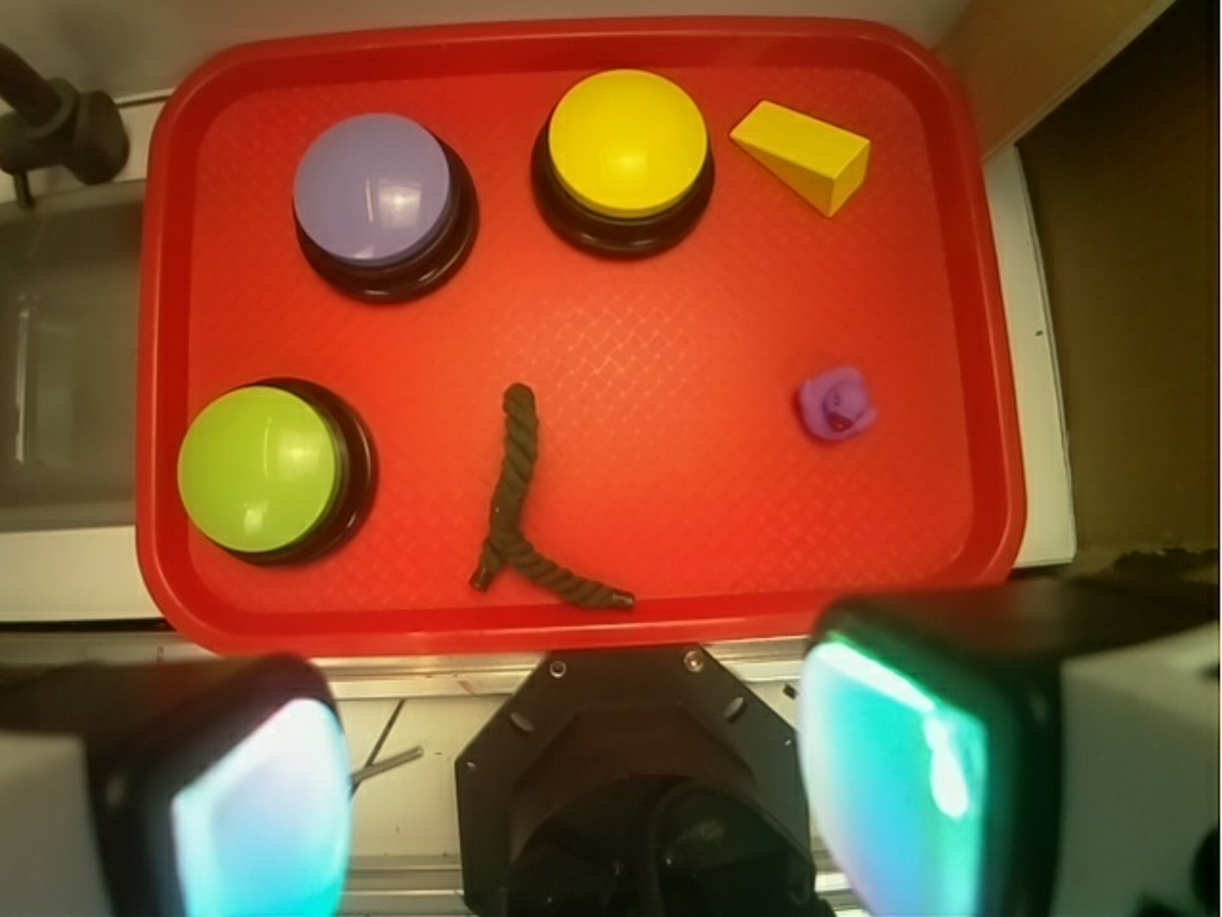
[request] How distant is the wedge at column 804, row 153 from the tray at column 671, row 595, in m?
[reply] It comes to 0.238 m.
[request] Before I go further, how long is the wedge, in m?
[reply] 0.071 m, roughly.
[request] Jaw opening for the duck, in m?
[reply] The duck: about 0.035 m.
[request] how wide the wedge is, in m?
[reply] roughly 0.038 m
